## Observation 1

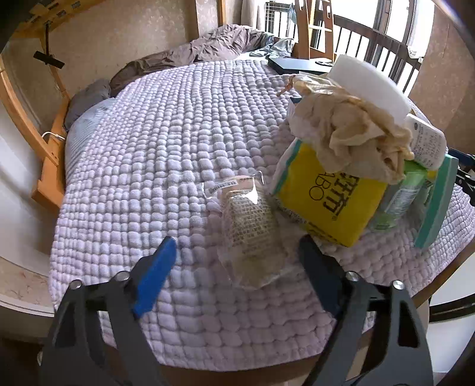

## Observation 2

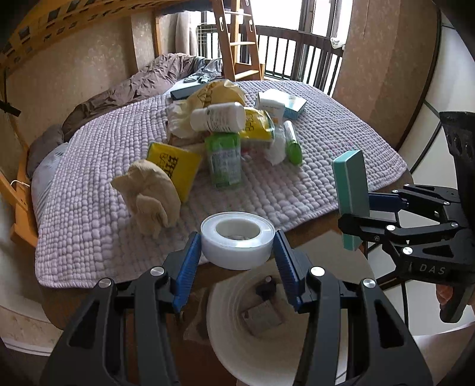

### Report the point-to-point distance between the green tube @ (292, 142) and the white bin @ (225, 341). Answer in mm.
I get 277 mm.

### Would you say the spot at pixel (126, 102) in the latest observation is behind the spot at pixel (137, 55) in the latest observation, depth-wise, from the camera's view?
No

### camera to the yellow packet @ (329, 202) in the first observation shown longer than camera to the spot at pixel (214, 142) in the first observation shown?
No

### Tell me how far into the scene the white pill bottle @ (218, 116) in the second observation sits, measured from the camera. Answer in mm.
It's 165 mm away.

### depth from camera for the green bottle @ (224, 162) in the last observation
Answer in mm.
Looks like 190 mm.

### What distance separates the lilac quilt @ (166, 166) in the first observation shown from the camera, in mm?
Roughly 150 mm.

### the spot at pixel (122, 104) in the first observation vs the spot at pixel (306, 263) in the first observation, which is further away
That would be the spot at pixel (122, 104) in the first observation.

